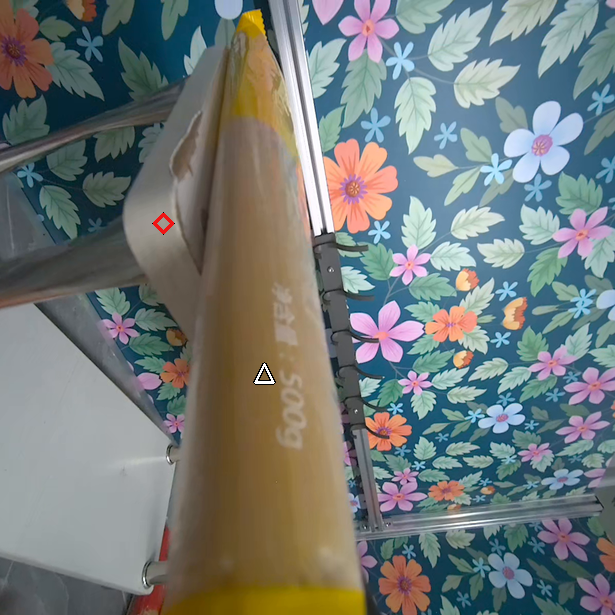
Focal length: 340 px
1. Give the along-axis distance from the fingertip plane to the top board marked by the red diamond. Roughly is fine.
Approx. 3cm
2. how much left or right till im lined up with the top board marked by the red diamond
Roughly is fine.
Left: 3cm
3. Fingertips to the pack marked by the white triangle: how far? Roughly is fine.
Approx. 5cm
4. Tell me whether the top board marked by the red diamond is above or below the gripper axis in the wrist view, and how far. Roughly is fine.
Up: 7cm
